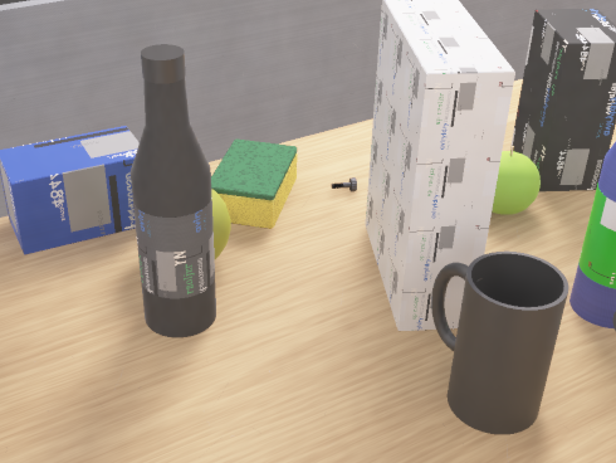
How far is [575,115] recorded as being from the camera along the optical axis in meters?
0.865

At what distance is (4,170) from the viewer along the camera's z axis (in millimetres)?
768

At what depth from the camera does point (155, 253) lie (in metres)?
0.655

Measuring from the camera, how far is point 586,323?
2.389 feet

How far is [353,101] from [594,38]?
588mm

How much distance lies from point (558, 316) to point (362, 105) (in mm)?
873

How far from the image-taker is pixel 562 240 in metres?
0.834

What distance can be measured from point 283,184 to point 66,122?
41.8 cm

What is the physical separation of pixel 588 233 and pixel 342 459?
0.919 feet

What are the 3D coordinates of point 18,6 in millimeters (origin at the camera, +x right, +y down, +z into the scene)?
(-348, -269, 1032)

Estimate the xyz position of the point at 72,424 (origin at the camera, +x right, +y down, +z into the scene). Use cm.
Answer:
(-16.9, 13.9, 61.4)

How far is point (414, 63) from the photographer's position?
24.56 inches

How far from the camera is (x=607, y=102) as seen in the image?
0.861 meters

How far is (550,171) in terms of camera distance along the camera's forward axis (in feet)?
2.948

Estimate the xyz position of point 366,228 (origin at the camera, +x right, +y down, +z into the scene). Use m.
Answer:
(0.057, -0.003, 0.841)

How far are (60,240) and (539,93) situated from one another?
1.644 feet

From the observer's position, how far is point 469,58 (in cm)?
61.4

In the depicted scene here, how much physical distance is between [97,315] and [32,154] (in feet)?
0.586
